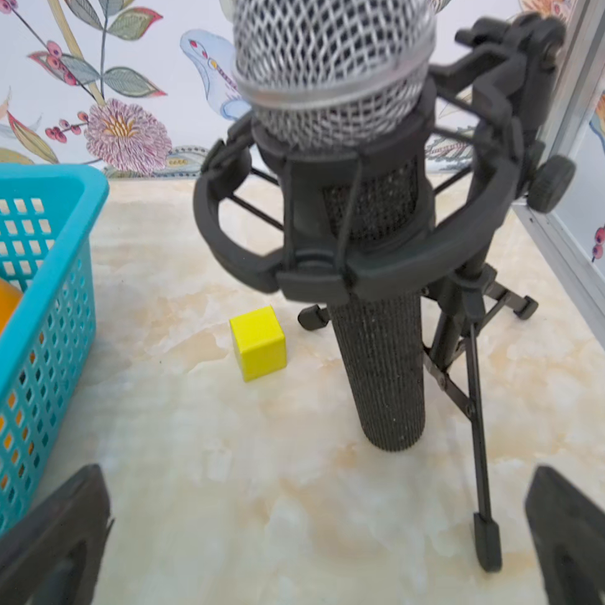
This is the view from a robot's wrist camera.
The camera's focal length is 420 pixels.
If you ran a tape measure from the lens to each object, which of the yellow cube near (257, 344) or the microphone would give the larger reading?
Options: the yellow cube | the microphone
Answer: the yellow cube
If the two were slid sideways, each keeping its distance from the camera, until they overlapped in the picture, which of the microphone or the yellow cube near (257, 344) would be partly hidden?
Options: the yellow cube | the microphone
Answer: the yellow cube
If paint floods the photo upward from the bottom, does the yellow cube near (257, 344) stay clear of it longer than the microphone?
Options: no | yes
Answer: no
